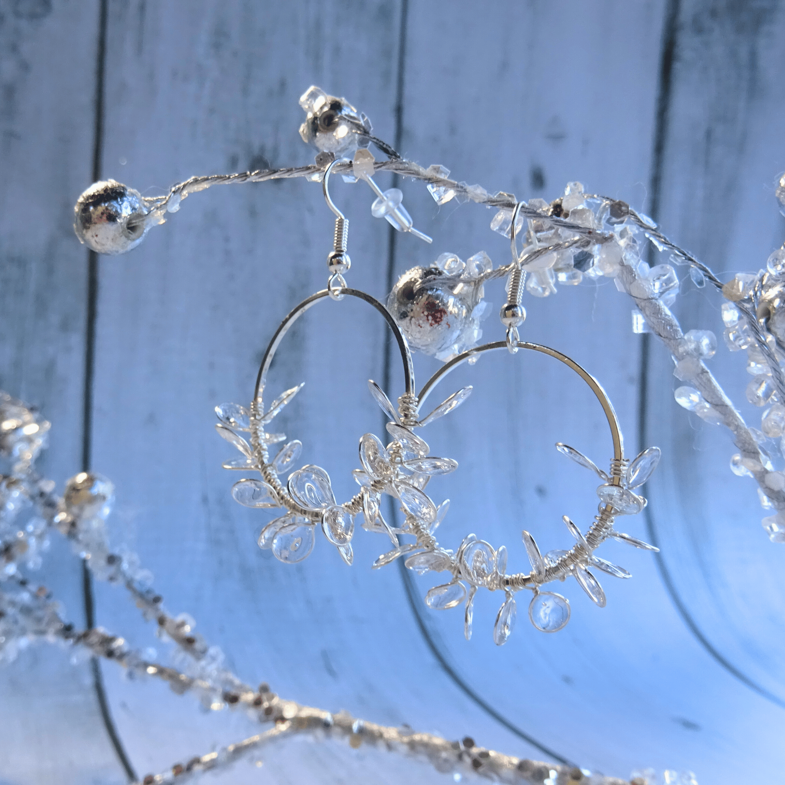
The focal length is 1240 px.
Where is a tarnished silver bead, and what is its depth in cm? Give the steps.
Pixel: (429, 309)
Edges: (408, 270), (450, 349)
Apparent span = sqrt((450 - 408)^2 + (349 - 270)^2) = 89 px
Physical span: about 1.1 cm
Distance = focal length * physical span / apparent span = 1240 * 1.1 / 89 = 15.3 cm
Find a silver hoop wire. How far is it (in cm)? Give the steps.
Pixel: (556, 356)
Edges: (456, 356), (614, 411)
Apparent span = sqrt((614 - 456)^2 + (411 - 356)^2) = 167 px
Physical span: about 2.1 cm
Distance = focal length * physical span / apparent span = 1240 * 2.1 / 167 = 15.6 cm
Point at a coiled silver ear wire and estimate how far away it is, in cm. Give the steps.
Pixel: (513, 291)
Edges: (512, 352), (520, 202)
Apparent span = sqrt((520 - 512)^2 + (352 - 202)^2) = 150 px
Physical span: about 1.9 cm
Distance = focal length * physical span / apparent span = 1240 * 1.9 / 150 = 15.7 cm
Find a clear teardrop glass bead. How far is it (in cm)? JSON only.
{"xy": [432, 465], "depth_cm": 15.7}
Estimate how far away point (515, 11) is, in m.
0.230
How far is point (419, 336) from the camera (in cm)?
16.0
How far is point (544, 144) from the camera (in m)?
0.233
